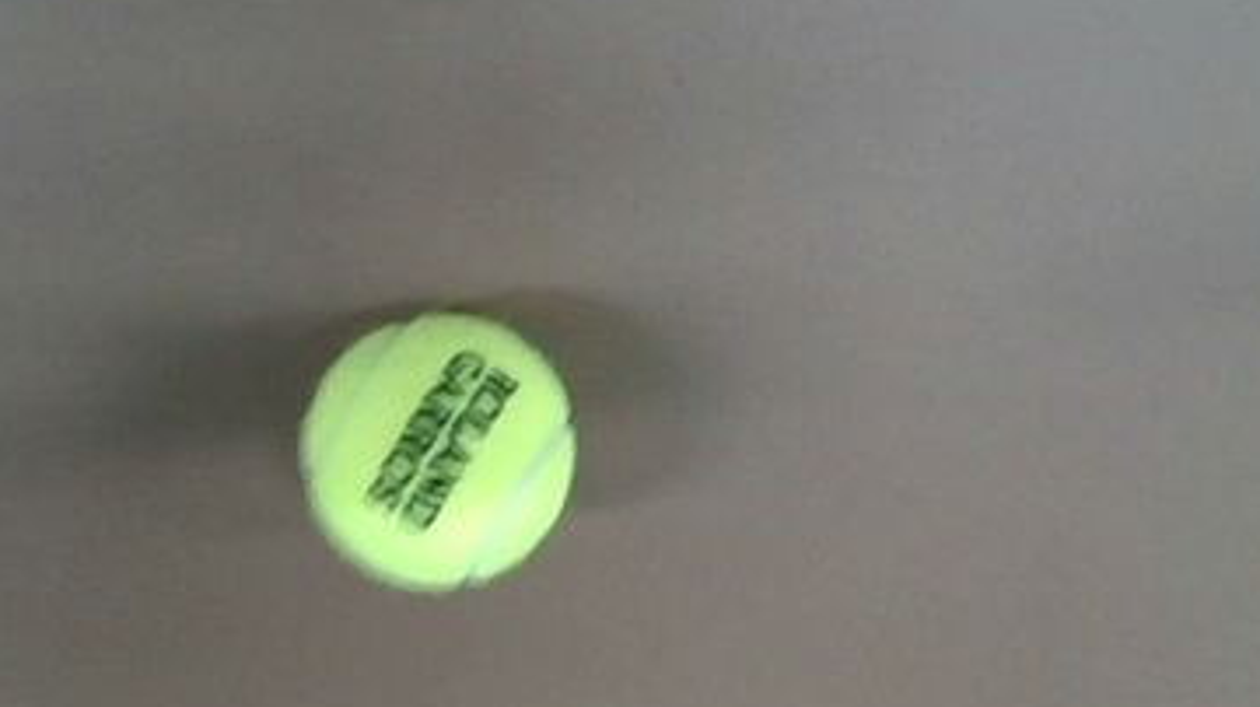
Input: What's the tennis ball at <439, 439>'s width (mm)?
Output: 68 millimeters
